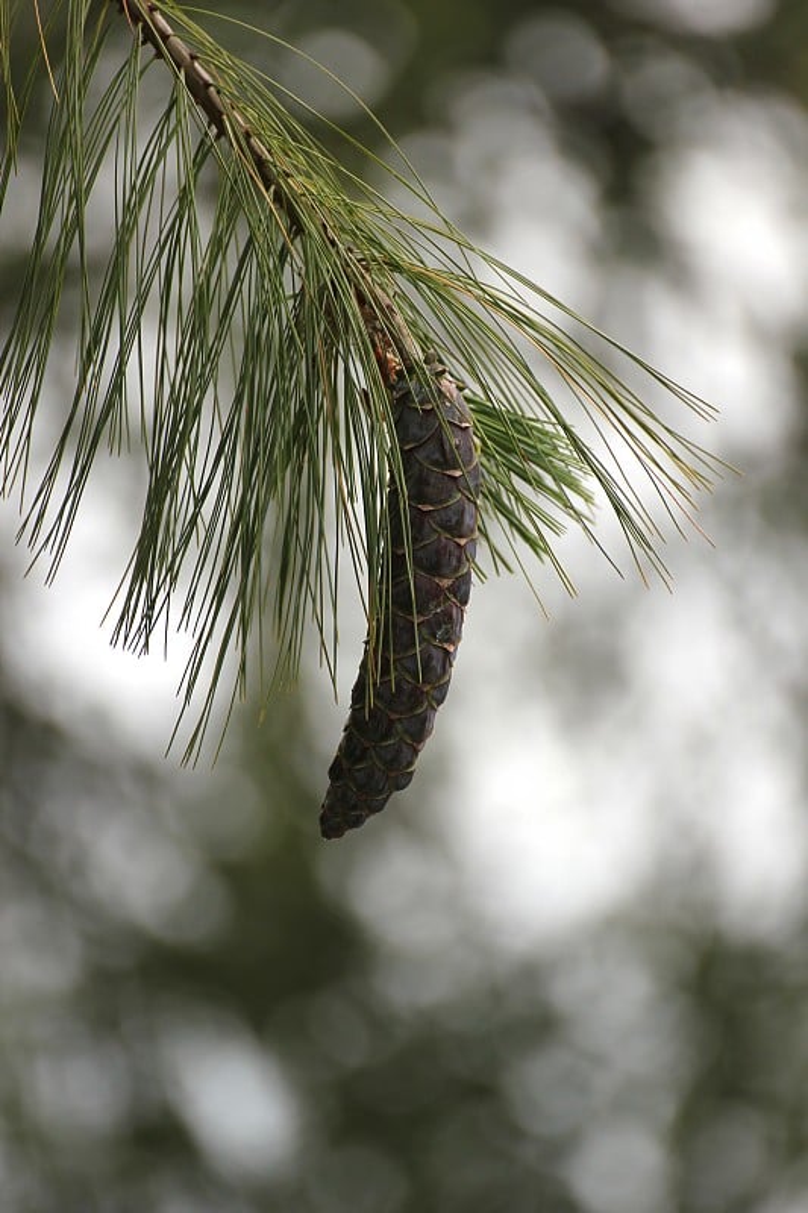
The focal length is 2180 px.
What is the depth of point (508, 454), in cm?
84.9
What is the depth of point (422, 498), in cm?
70.7
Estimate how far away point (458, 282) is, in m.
0.784
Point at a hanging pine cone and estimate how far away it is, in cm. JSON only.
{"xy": [411, 599], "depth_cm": 70.9}
